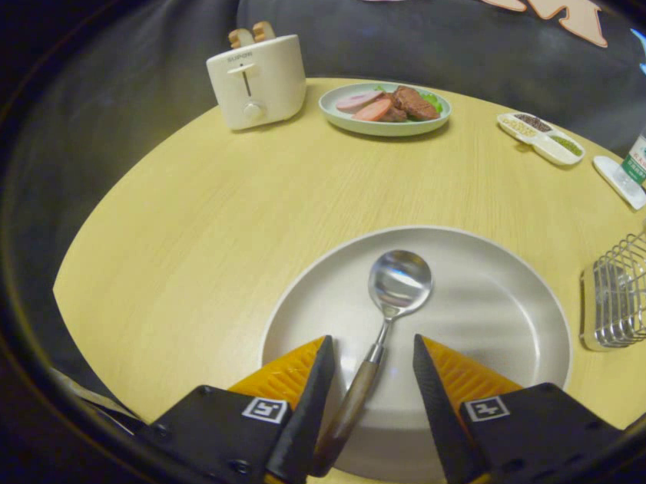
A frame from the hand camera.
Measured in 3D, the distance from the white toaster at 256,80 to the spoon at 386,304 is 37 centimeters.
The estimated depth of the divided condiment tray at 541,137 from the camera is 26 centimeters.
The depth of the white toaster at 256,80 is 29 centimeters.
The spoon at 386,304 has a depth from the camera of 16 centimeters.
